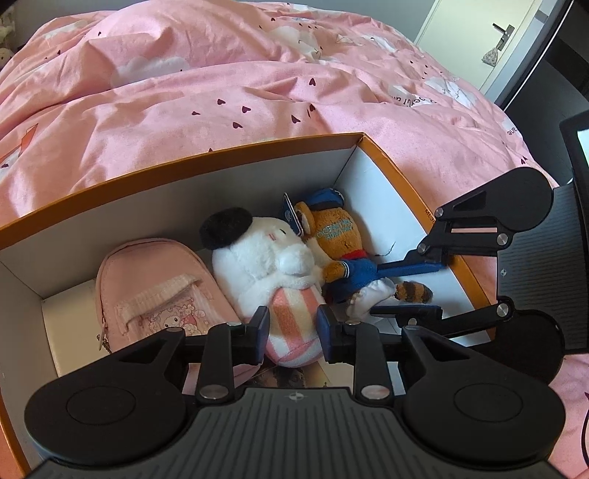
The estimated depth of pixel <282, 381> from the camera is 7.3 inches.
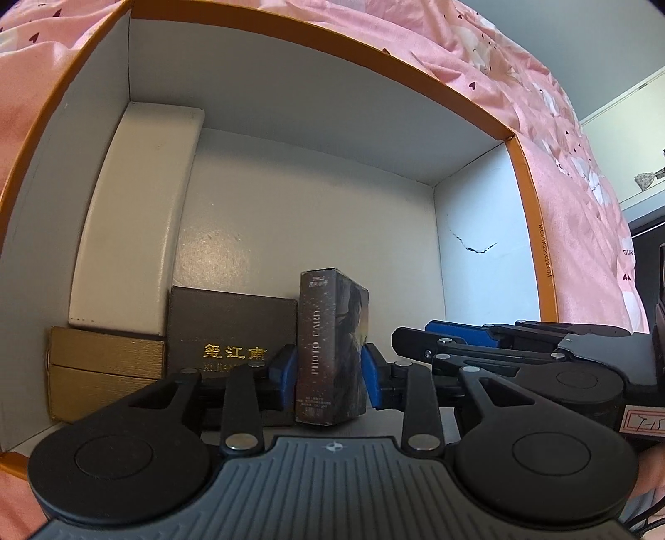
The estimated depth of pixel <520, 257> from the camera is 8.3 inches.
